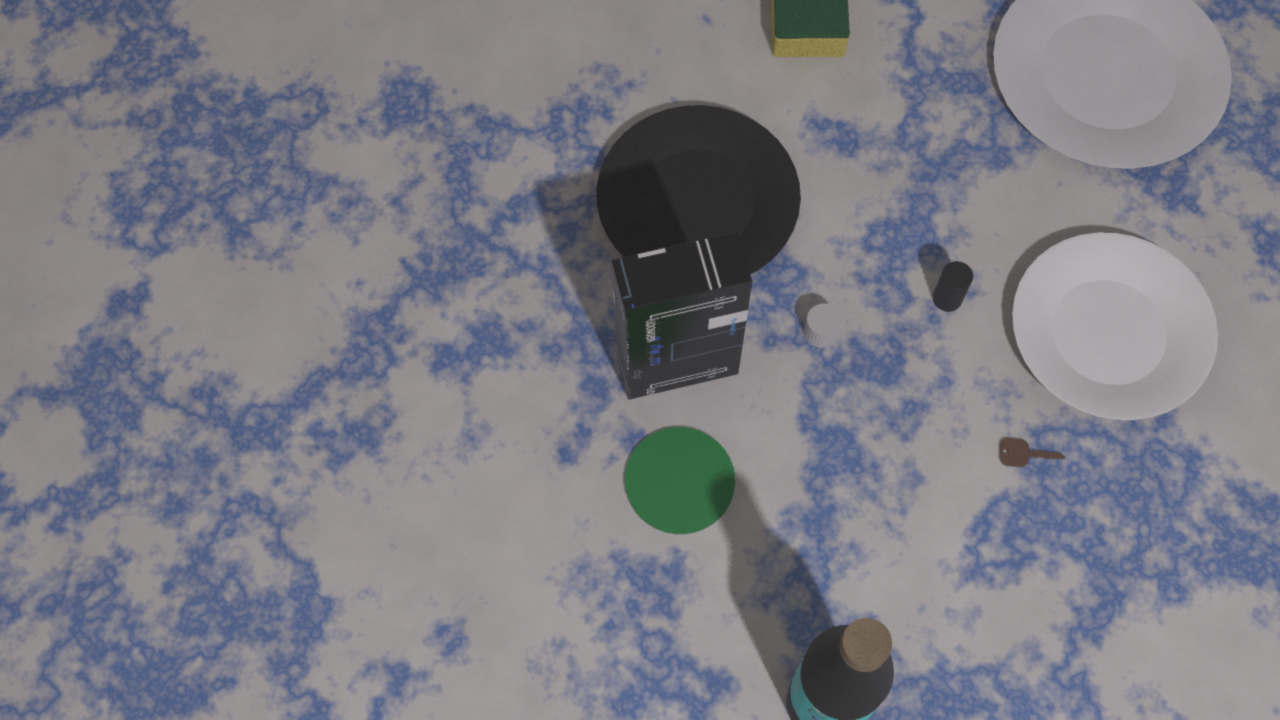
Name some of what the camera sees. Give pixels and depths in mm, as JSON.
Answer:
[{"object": "plate", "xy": [1113, 77], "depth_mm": 1327}, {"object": "key", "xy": [1022, 453], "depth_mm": 1201}]

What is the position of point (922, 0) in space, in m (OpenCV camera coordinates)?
(0.254, -0.323, 1.362)

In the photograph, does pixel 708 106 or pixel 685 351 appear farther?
pixel 708 106

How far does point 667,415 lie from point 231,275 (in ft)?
1.261

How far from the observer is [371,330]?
1.247 metres

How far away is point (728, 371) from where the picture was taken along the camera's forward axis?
121.8cm

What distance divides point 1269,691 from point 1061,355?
299 millimetres

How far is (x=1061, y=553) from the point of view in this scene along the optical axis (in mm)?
1174

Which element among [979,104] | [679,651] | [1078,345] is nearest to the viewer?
[679,651]

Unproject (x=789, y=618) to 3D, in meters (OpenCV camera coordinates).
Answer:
(0.114, 0.197, 1.156)

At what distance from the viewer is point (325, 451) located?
3.964ft

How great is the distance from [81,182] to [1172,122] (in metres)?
0.939

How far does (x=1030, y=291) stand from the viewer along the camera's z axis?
48.74 inches

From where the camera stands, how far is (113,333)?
1247 millimetres

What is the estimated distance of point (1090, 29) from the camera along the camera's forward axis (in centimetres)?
134.5

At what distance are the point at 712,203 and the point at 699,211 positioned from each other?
0.53 inches

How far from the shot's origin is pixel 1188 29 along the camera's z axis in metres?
1.336

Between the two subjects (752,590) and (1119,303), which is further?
(1119,303)
